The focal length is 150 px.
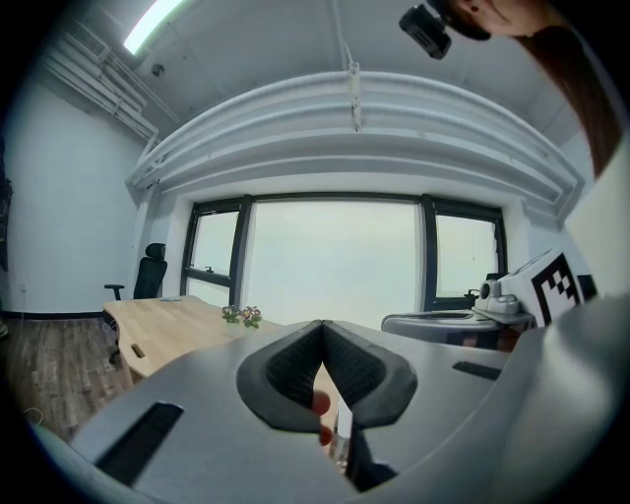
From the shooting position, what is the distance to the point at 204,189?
1.229 m

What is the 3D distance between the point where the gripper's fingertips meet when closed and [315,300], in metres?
1.143

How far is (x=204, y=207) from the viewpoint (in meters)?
1.543

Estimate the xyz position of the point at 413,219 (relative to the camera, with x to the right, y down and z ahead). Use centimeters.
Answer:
(81.2, -26.5, 111.3)

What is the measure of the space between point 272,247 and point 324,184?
2.365ft

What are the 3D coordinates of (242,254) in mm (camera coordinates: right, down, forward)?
(-717, 39, 1333)

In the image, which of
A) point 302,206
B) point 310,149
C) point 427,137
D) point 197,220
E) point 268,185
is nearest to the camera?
point 427,137

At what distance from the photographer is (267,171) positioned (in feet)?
3.516

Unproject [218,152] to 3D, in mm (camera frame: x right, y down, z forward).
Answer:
(-838, -830, 977)

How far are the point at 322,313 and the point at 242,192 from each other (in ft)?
4.468

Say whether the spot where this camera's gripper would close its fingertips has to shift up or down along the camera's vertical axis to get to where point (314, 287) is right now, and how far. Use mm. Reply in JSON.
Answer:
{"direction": "down", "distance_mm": 258}

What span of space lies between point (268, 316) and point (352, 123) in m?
1.623

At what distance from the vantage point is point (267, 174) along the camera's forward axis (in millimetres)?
1064

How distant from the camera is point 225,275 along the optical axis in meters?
1.385

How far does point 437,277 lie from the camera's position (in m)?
0.970

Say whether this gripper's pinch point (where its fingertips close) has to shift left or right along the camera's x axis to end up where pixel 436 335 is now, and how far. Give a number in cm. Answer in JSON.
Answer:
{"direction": "right", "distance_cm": 8.5}

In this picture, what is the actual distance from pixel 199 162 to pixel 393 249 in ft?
6.494

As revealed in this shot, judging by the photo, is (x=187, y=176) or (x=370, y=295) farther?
(x=187, y=176)

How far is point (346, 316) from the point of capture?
1.120m

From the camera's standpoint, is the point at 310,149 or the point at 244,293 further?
the point at 244,293

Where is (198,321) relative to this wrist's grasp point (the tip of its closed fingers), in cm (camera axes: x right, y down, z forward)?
(-68.7, 35.2, 55.5)

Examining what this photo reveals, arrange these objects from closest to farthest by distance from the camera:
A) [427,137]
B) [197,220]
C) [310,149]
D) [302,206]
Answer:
[427,137], [310,149], [302,206], [197,220]

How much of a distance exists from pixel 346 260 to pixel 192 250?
6.068ft

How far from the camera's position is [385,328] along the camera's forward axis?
4.99 inches

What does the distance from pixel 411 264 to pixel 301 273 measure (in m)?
0.911

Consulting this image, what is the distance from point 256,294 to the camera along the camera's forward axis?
4.323ft

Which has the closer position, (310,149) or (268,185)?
(310,149)
